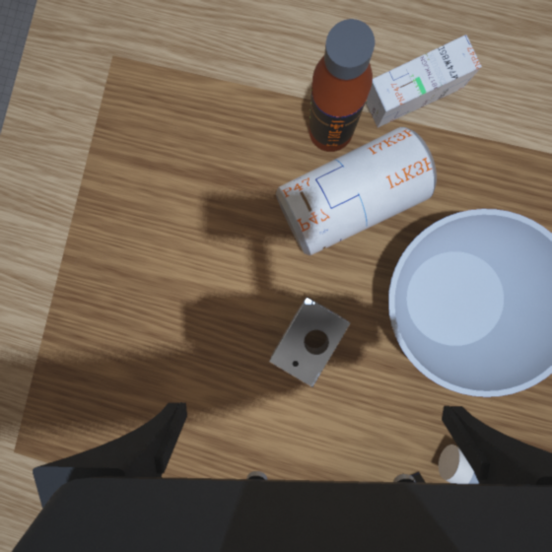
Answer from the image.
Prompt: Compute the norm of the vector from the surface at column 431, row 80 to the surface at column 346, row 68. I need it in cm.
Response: 12.9

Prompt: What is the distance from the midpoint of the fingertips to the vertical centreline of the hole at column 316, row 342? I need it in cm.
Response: 1.3

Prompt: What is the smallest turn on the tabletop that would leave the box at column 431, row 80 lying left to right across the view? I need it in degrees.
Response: 24

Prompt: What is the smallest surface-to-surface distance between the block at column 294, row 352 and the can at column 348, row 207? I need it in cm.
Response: 3.8

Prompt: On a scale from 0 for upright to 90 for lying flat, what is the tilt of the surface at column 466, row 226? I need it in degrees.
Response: 24

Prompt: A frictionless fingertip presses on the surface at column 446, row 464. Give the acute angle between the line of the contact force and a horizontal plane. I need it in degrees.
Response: 0

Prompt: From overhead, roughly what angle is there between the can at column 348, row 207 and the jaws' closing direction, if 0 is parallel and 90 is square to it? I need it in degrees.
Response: 26

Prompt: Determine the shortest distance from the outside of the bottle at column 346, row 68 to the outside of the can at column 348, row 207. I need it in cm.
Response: 1.6

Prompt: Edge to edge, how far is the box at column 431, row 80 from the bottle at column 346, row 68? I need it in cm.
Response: 1.9

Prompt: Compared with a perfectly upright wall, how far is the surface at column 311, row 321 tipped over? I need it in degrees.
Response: 90

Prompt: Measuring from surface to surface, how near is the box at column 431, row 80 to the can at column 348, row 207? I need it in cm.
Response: 1.9

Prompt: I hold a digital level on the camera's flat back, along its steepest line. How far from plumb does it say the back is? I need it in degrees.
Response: 86

